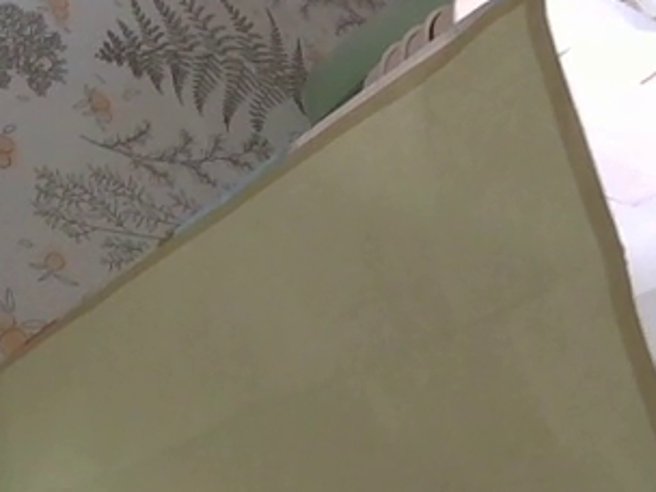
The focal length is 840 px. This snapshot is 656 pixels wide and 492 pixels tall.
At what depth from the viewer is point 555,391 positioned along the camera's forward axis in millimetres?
133

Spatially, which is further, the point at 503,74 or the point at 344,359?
the point at 344,359

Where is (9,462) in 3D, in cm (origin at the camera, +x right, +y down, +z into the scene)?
(-10.9, 7.4, 28.5)

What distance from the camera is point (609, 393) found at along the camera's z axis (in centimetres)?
12.5

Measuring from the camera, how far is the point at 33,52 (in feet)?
1.321

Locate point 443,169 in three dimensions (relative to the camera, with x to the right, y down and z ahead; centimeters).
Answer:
(2.1, -1.4, 15.6)

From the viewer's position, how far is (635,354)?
0.402ft

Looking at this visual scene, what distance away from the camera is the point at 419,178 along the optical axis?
160 millimetres

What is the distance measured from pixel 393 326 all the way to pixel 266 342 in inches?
1.54

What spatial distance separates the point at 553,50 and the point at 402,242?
0.045 meters

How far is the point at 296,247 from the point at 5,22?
28.2cm

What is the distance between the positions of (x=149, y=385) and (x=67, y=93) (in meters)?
0.229

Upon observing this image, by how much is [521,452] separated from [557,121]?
0.176ft

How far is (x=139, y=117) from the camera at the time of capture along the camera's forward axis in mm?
431

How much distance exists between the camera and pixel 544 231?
0.448ft

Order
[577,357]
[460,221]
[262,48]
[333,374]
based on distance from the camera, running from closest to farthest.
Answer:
[577,357] → [460,221] → [333,374] → [262,48]

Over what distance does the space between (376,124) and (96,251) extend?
24.3 centimetres

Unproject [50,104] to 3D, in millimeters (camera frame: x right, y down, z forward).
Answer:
(-133, -68, 398)

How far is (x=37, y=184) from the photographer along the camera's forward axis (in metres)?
0.376

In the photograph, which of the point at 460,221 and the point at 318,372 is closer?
the point at 460,221

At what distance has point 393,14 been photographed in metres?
0.481

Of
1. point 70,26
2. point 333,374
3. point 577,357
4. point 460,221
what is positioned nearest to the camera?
point 577,357

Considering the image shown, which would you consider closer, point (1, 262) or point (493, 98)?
point (493, 98)
